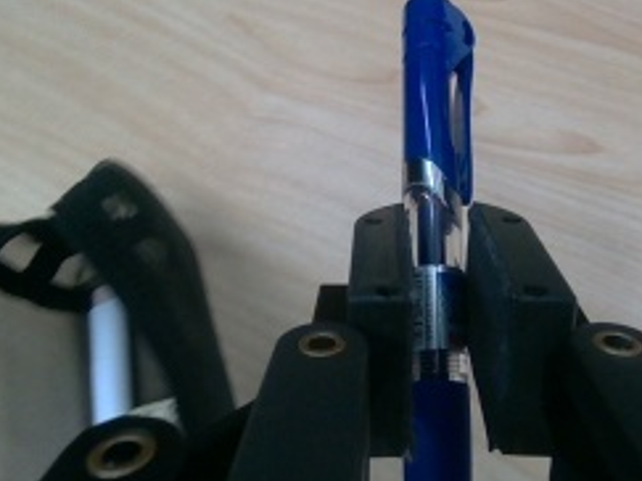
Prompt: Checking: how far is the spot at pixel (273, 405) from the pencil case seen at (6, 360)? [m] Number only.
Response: 0.194

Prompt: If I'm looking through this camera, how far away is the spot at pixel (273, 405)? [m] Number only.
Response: 0.064

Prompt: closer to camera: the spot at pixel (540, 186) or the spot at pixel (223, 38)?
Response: spot at pixel (540, 186)

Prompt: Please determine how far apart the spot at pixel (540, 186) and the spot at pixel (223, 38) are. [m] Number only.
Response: 0.171

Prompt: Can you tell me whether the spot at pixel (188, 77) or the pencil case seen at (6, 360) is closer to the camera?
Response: pencil case seen at (6, 360)

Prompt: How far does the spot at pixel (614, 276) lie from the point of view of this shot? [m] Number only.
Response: 0.195

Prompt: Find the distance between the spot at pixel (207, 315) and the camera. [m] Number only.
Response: 0.194

